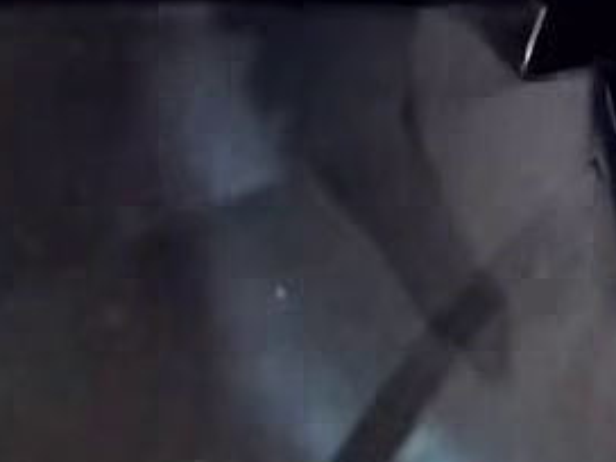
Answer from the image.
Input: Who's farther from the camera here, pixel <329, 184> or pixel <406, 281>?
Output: pixel <406, 281>
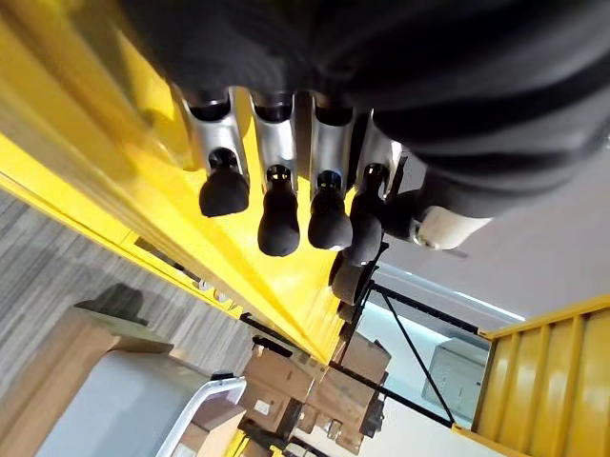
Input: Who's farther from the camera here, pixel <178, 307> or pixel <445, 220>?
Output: pixel <178, 307>
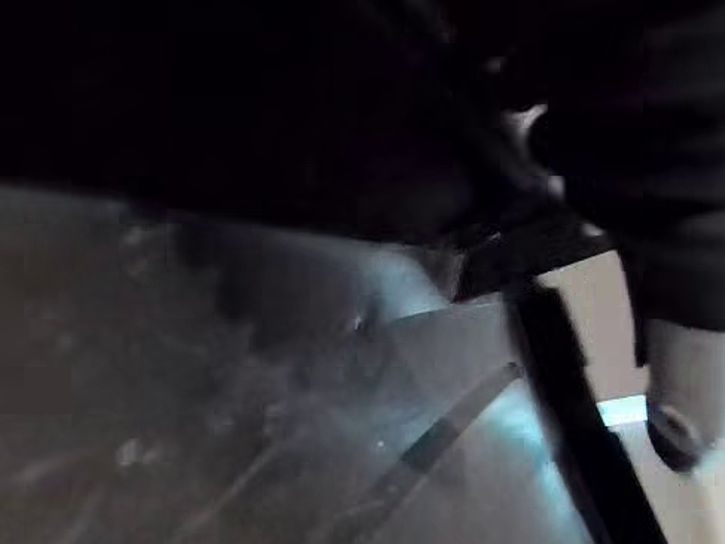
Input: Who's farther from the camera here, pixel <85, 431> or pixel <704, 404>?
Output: pixel <704, 404>
